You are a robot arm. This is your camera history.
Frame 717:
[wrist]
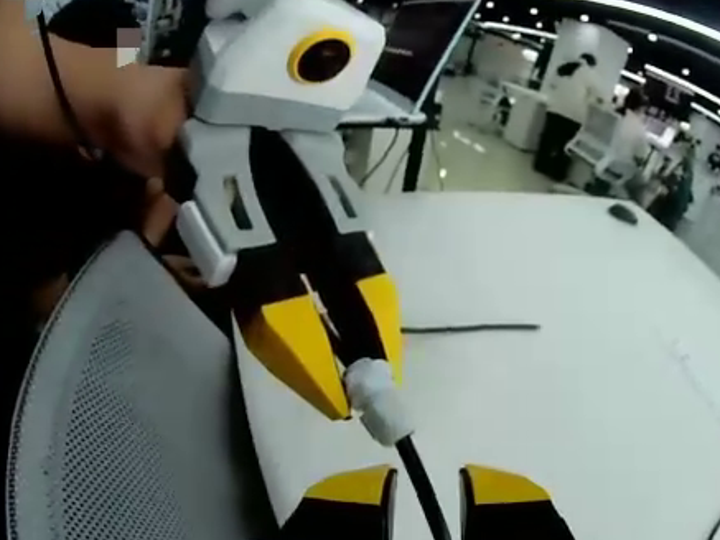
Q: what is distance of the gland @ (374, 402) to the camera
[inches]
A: 4.5 inches.
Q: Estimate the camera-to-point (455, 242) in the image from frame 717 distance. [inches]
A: 20.6 inches.
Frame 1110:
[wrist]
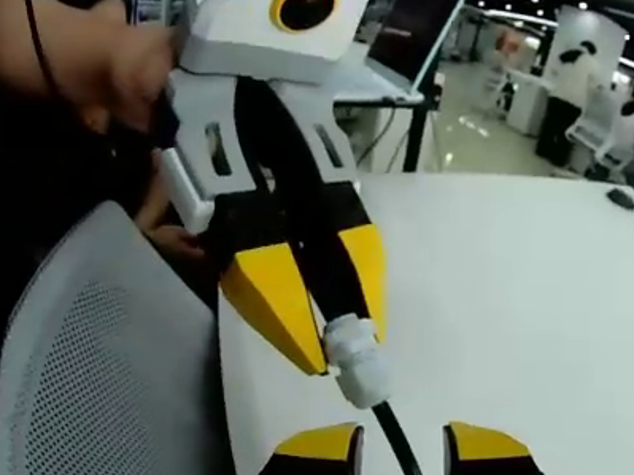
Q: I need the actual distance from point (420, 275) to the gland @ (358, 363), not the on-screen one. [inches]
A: 12.2 inches.
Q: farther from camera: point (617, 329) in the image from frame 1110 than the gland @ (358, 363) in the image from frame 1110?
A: Yes.
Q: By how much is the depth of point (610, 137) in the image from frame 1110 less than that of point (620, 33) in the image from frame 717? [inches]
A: 56.9 inches.
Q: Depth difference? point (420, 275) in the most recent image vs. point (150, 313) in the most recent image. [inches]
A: 5.2 inches.
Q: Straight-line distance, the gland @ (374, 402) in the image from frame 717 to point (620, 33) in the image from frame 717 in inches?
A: 244.5 inches.
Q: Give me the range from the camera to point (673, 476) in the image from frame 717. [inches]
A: 8.5 inches.
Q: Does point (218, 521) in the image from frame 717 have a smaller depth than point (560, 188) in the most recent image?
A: Yes.
